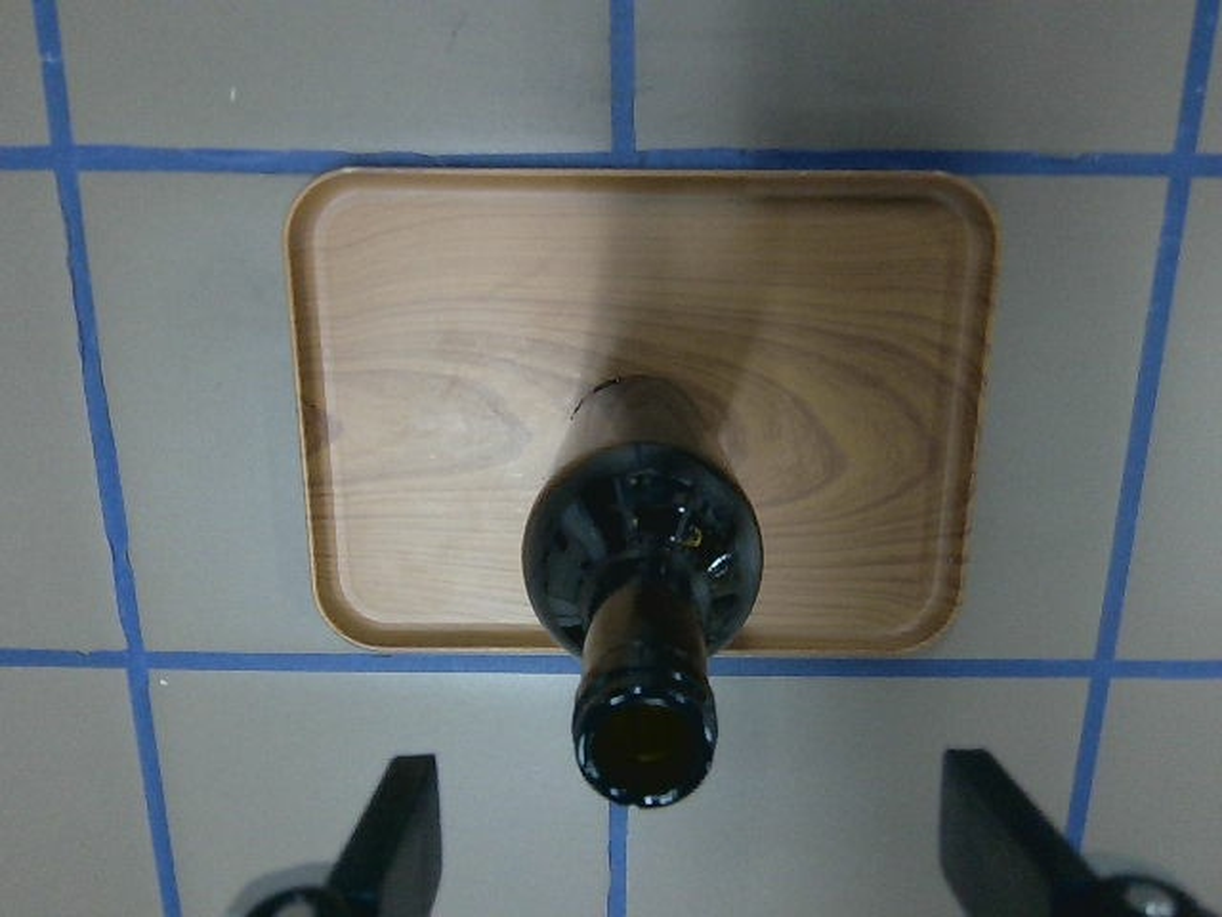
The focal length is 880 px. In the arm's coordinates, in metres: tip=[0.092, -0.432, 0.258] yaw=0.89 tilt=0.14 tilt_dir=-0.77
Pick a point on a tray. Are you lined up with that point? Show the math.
Tray: pixel (816, 306)
Where the gripper would land: (681, 751)
Offset right in the picture ≈ 0.073 m
Offset up in the picture ≈ 0.066 m
Picture right, in the arm's axes = (cos(yaw), sin(yaw)) = (cos(0.89), sin(0.89)) = (0.629, 0.777)
Picture up, in the arm's axes = (-sin(yaw), cos(yaw)) = (-0.777, 0.629)
Move = offset right * picture right + offset up * picture up = 0.073 * (0.629, 0.777) + 0.066 * (-0.777, 0.629) = (-0.005, 0.098) m
Goal = tip + move = (0.092, -0.432) + (-0.005, 0.098) = (0.087, -0.334) m
Length of the move = sqrt((-0.005)^2 + 0.098^2) = 0.098 m
Lined up (within 0.02 m)? 0.098 >= 0.02, so no
